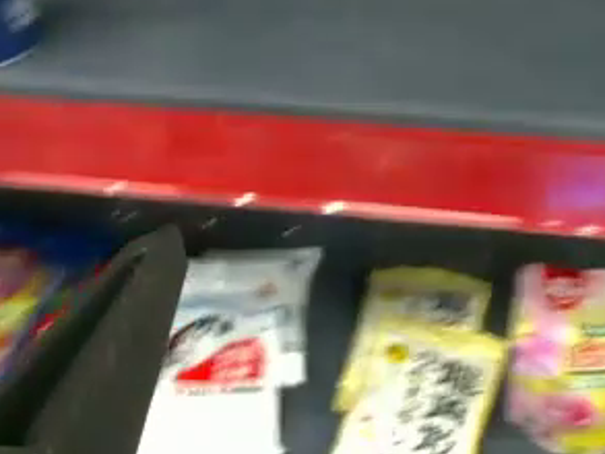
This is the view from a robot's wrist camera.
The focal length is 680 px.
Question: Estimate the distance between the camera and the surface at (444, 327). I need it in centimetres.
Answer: roughly 70.9 cm

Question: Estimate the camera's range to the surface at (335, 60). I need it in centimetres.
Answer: roughly 33.6 cm

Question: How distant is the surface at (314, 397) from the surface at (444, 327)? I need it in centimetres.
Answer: roughly 15.6 cm

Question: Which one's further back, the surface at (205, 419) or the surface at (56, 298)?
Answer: the surface at (56, 298)

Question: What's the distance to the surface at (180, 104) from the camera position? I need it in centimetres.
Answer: roughly 32.0 cm

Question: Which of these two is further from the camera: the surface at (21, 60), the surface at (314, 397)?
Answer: the surface at (314, 397)

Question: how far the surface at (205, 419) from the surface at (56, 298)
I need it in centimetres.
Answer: roughly 25.0 cm

